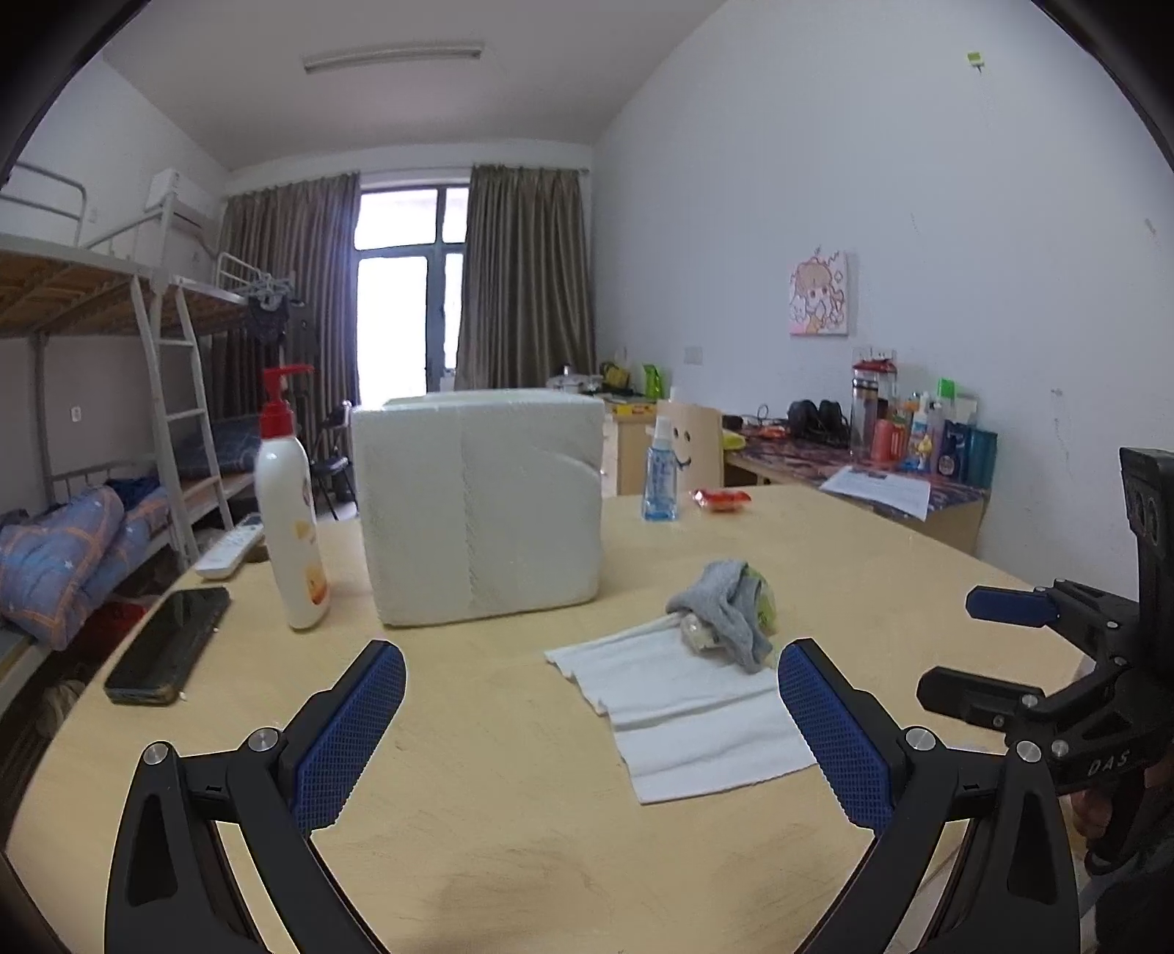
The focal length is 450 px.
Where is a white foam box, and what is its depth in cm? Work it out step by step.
Location: (478, 488)
Edges: (359, 516), (601, 493)
Apparent size = sqrt((601 - 359)^2 + (516 - 493)^2) = 243 px
Physical size ≈ 17.4 cm
Depth = focal length * physical size / apparent size = 450 * 17.4 / 243 = 32.2 cm
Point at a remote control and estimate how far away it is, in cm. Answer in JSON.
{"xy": [218, 564], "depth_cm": 35.0}
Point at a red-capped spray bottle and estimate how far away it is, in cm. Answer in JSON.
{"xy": [283, 468], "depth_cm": 26.8}
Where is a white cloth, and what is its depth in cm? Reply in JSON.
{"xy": [695, 726], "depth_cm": 22.4}
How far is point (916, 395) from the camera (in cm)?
100.8
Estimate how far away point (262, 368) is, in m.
2.86
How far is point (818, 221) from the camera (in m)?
1.23
